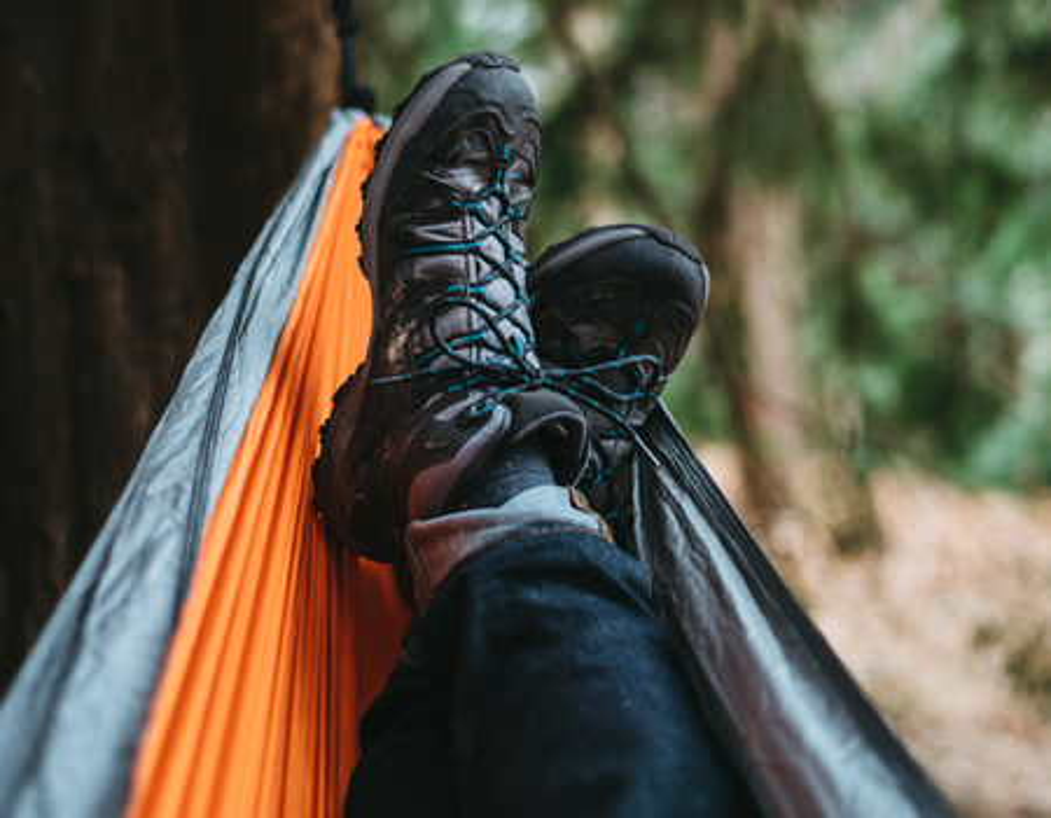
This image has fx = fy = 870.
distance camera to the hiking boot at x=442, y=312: 496 mm
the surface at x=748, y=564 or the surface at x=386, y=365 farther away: The surface at x=386, y=365
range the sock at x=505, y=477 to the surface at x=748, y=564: 126 mm
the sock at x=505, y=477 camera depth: 444 mm
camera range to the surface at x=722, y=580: 405 mm
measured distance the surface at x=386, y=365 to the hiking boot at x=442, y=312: 44 mm
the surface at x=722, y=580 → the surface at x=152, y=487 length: 252 mm
